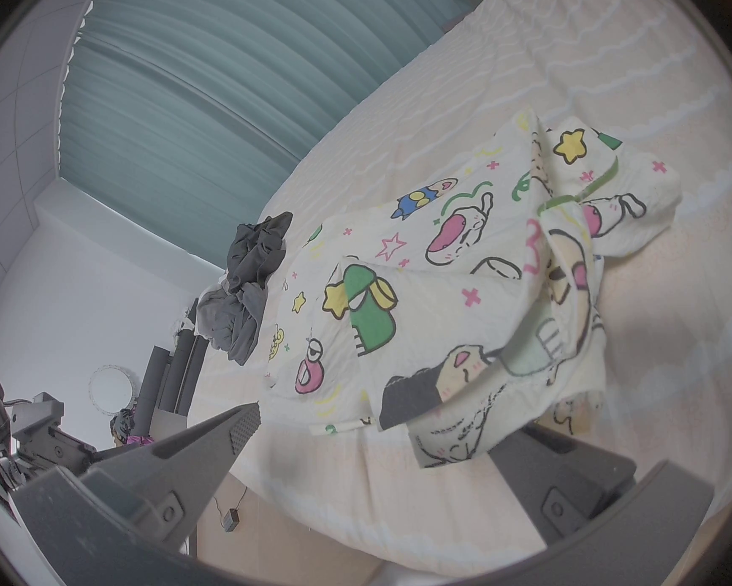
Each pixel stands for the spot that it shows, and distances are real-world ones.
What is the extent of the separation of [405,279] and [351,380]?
0.228 ft

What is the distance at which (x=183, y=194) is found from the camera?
4.837 ft

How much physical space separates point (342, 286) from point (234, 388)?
16.01 inches

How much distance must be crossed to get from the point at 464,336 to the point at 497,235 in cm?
6.5

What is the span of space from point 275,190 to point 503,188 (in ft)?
6.163

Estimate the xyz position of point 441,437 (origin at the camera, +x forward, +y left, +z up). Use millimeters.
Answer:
(74, -30, -56)

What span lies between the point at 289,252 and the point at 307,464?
414mm

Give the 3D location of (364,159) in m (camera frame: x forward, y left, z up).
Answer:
(0.399, 0.000, 0.267)

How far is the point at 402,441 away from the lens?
0.411ft

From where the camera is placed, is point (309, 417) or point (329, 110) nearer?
point (309, 417)

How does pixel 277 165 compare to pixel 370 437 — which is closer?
pixel 370 437

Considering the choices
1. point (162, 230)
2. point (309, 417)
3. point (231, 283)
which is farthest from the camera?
point (162, 230)

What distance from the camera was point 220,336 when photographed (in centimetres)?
38.9

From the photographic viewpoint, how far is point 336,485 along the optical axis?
0.458ft

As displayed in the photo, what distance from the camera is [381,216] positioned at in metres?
0.192

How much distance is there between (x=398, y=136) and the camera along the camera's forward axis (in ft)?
1.111

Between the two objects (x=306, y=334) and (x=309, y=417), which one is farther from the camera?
(x=306, y=334)

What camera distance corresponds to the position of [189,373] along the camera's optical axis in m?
1.591

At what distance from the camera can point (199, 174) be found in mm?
1367

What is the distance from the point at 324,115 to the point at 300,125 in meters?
0.181

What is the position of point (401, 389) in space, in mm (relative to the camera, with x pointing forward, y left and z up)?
(82, -14, -38)

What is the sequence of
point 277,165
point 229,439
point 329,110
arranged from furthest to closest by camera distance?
point 277,165 → point 329,110 → point 229,439

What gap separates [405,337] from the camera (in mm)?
92
